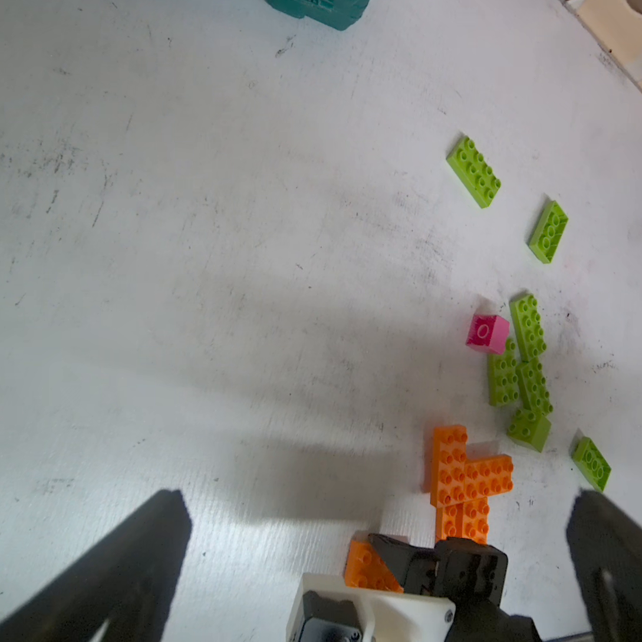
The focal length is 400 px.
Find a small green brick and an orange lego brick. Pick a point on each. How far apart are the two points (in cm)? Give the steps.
Small green brick: pixel (466, 159), depth ≈ 38.2 cm
Orange lego brick: pixel (367, 574), depth ≈ 31.1 cm
Offset in the image plane ≈ 34.1 cm
Depth offset = 38.2 - 31.1 = 7.1 cm
Total distance = √(offset in the image plane² + depth offset²) = √(34.1² + 7.1²) = 34.8 cm
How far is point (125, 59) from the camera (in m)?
0.249
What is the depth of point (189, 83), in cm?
26.8
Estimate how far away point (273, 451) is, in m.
0.287
